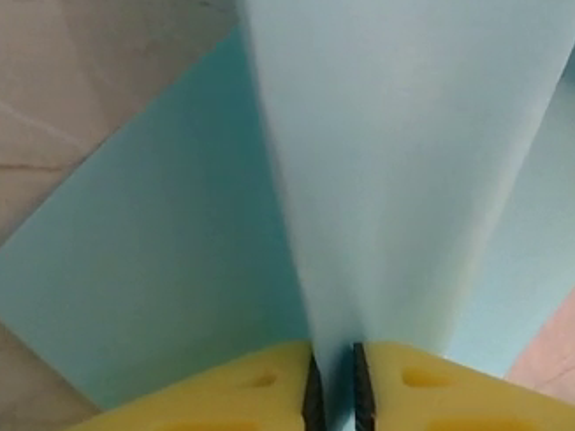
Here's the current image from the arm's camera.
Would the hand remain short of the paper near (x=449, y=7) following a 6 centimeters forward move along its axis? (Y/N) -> N
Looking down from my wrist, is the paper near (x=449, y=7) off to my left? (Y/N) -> N
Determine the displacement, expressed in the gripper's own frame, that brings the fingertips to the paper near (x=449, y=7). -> right by 1.6 centimeters, then up by 4.3 centimeters, then forward by 2.6 centimeters
